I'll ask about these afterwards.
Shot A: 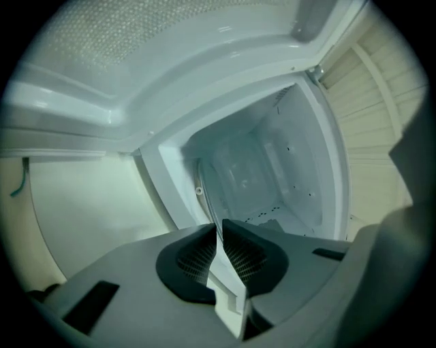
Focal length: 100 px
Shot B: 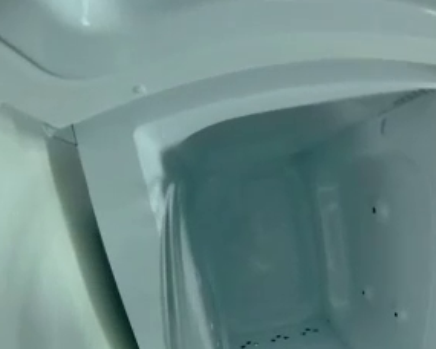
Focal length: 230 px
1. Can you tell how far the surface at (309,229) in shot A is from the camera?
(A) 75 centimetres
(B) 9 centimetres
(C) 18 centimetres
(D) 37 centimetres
(C) 18 centimetres
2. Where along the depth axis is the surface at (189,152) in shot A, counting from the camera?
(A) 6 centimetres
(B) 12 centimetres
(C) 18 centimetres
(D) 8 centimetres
(C) 18 centimetres
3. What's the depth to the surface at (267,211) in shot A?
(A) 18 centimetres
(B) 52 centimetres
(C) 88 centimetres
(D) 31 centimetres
(D) 31 centimetres
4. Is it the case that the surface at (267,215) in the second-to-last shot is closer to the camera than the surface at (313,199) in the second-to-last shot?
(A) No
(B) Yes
(A) No
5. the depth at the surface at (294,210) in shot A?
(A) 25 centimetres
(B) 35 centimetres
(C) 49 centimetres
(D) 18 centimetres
(A) 25 centimetres
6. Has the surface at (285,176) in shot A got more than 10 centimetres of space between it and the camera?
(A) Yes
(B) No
(A) Yes
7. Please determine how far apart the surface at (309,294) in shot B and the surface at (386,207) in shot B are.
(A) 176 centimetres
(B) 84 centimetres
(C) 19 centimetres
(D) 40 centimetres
(C) 19 centimetres
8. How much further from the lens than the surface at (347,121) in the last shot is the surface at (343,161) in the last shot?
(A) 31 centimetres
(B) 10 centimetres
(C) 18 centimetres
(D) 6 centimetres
(D) 6 centimetres
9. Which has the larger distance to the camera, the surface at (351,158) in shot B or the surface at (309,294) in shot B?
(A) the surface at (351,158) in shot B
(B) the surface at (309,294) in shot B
(B) the surface at (309,294) in shot B
